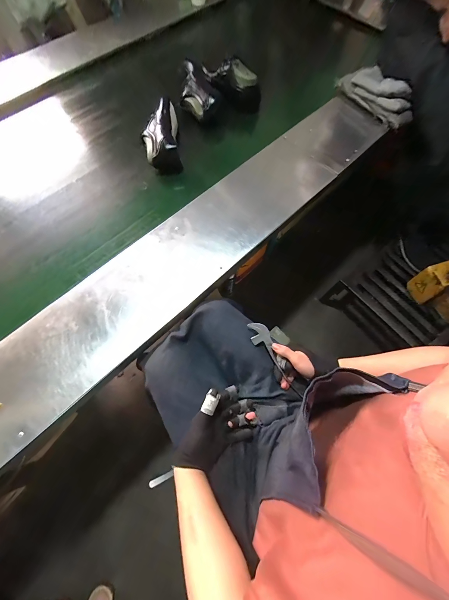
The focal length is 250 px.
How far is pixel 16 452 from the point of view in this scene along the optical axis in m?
0.477

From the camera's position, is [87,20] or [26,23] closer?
[26,23]

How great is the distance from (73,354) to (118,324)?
0.109m

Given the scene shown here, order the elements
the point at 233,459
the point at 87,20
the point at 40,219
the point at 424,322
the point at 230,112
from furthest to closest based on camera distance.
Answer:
1. the point at 87,20
2. the point at 424,322
3. the point at 230,112
4. the point at 40,219
5. the point at 233,459

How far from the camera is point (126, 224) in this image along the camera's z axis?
66.0 centimetres

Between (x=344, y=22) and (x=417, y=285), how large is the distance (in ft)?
3.391

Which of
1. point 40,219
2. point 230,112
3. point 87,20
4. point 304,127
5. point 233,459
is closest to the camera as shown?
point 233,459

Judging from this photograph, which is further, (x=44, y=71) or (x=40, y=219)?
(x=44, y=71)

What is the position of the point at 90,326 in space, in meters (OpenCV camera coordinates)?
(-0.299, 0.059, 0.553)

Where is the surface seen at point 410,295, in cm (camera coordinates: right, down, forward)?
(80.2, -2.1, 107.3)

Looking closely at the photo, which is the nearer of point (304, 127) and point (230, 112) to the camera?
point (304, 127)

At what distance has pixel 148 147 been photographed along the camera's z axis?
73.6 cm

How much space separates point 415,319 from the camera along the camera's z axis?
3.523 ft

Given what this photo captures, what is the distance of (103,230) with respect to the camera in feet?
2.202

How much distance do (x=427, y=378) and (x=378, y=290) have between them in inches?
30.96

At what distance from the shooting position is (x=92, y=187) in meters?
0.751

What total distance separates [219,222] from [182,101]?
20.07 inches

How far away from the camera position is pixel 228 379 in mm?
570

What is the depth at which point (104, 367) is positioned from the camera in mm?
526

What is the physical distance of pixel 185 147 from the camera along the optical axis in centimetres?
101.1

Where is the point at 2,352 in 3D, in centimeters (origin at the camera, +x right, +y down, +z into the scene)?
(-47.9, 11.4, 53.6)

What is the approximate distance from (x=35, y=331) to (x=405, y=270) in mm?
1450

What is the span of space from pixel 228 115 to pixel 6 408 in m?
1.137
